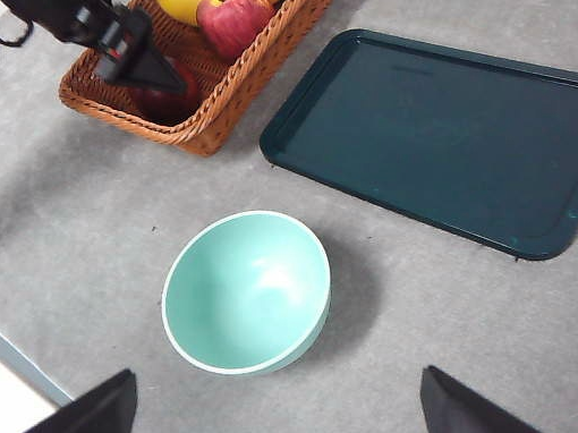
Seen from the wrist camera, the dark tray near (x=452, y=139) sits off the gripper axis vertically, at 15 mm up.
The distance from the fingertips to the green bowl near (x=246, y=291) is 274 mm.
Ignoring sideways offset, the dark tray near (x=452, y=139) is ahead of the fingertips along the tool axis by 311 mm.
The side-to-side move that centers the gripper on the dark tray near (x=452, y=139) is 138 mm to the right.
